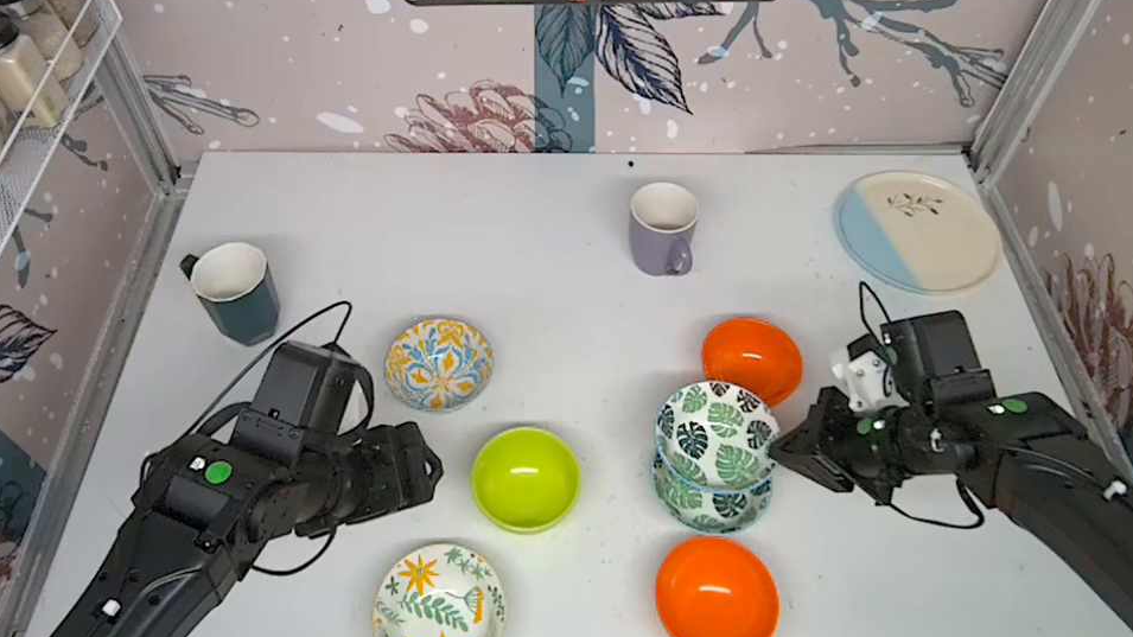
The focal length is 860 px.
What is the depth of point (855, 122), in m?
1.26
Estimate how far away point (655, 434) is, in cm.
85.4
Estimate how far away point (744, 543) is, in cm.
85.9
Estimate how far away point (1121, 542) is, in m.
0.51
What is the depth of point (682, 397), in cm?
88.1
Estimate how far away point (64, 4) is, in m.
0.87
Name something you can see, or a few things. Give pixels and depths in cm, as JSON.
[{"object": "yellow flower bowl", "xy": [440, 612], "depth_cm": 82.9}, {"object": "beige spice jar", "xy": [11, 59], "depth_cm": 76.9}, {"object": "purple mug", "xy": [664, 214], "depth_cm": 110.1}, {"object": "dark green mug", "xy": [231, 281], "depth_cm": 101.5}, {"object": "large orange bowl", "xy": [717, 597], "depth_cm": 83.7}, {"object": "lime green bowl", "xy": [526, 482], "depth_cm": 90.3}]
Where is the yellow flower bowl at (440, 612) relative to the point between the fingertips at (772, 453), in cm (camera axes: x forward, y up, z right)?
-0.7, -15.1, -32.1
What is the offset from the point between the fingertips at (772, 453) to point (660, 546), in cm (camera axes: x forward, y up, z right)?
4.2, -10.5, -10.3
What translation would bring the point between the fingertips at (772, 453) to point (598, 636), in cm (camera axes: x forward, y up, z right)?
-2.2, -16.7, -17.1
